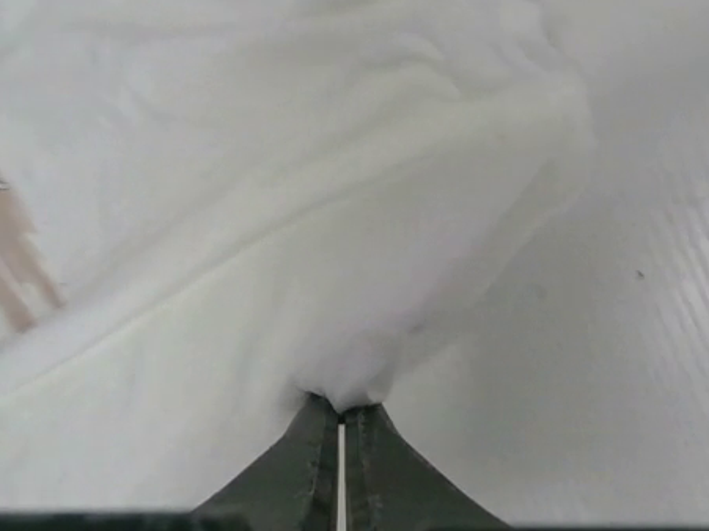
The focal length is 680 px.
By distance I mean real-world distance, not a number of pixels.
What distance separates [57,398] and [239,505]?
0.806 ft

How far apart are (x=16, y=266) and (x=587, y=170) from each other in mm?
239

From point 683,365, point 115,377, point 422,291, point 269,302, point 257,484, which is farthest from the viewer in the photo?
point 115,377

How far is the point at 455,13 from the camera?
23.0 cm

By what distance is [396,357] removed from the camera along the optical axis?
24.0 cm

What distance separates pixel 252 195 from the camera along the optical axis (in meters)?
0.257

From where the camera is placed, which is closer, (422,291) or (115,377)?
(422,291)

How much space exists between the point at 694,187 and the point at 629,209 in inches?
0.75

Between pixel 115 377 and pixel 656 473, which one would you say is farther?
pixel 115 377

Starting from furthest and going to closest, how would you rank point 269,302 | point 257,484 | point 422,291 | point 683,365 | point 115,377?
point 115,377 → point 269,302 → point 422,291 → point 683,365 → point 257,484

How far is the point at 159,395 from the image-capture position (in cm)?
27.5

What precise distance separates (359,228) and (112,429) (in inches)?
5.50

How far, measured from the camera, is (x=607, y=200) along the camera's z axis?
21.5cm

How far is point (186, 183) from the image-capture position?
267 millimetres

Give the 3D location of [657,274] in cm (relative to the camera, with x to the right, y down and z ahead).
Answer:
(9.4, 0.3, 21.1)

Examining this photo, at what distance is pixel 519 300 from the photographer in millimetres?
225

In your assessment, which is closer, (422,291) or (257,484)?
(257,484)

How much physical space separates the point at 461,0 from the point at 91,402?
0.215 m

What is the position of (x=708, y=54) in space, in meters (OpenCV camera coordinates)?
(0.104, -0.062, 0.204)

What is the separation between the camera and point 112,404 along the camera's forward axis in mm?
283

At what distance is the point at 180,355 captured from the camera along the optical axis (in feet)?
0.888

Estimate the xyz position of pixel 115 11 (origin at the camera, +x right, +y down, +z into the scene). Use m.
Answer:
(-0.095, -0.100, 0.275)

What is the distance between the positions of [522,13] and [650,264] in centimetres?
8.9
